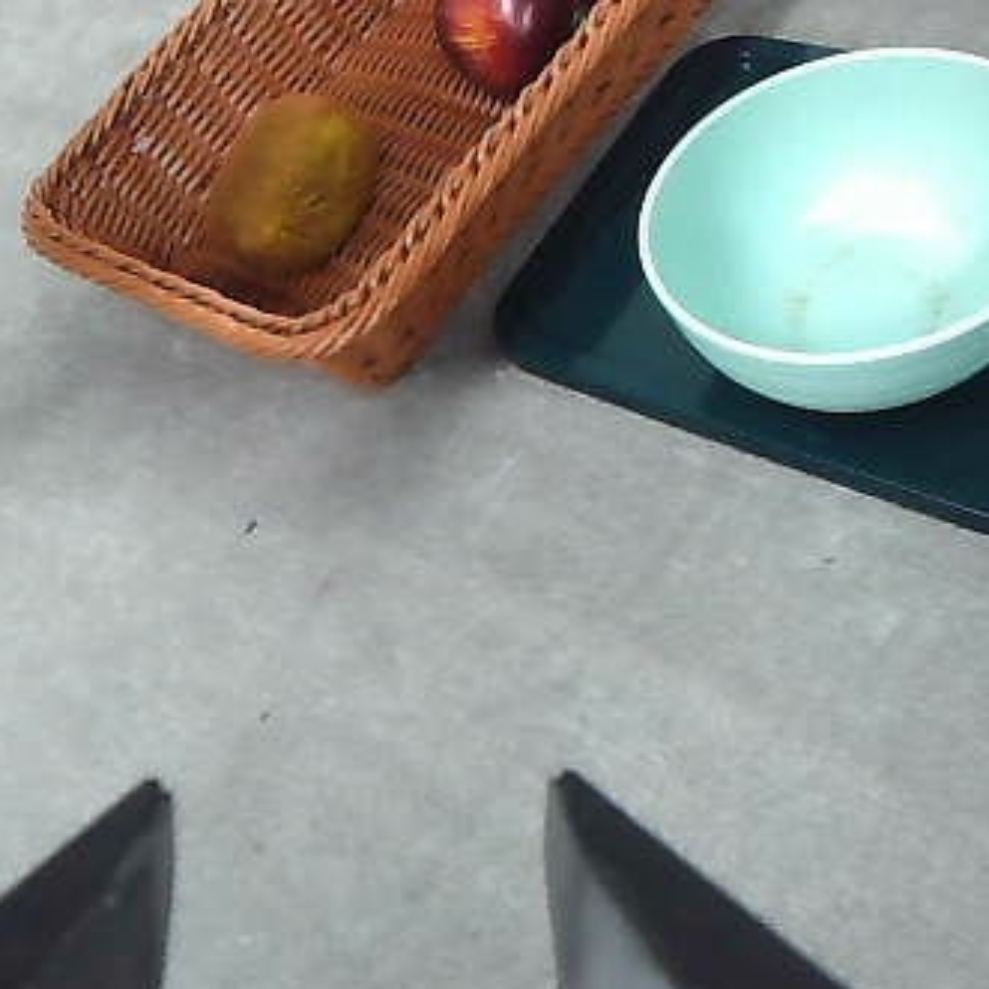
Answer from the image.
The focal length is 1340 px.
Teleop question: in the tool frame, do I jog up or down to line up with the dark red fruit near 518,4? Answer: Up.
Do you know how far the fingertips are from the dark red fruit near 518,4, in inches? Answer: 16.7 in.
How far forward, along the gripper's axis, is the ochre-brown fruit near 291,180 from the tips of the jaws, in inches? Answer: 15.7 in.
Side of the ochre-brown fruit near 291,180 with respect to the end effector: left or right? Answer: Left.
